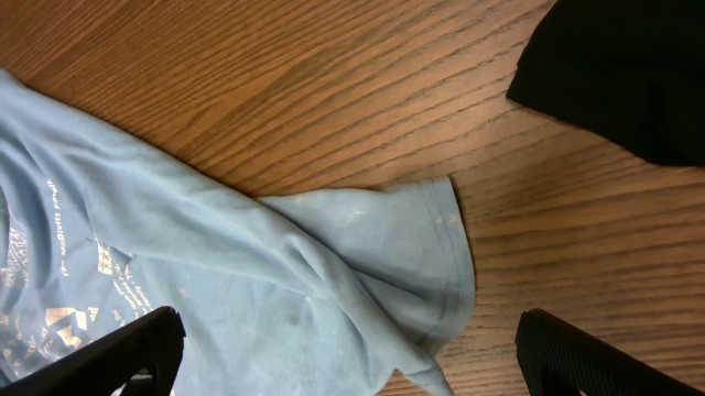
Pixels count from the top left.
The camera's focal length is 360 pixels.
hey, in this photo is the black garment at (610, 75) on the left or right side of the pale blue cloth at (314, 281)?
Right
Does forward motion of 0.2 m put the gripper's fingertips on the near side of the point level with the black garment at (610, 75)? (yes/no)
No
Looking at the black garment at (610, 75), would the pale blue cloth at (314, 281) have to come closer to the camera or go farther from it to end up there?
Closer
Within the camera frame, is the pale blue cloth at (314, 281) situated up or down from the black garment at (610, 75)?
Down
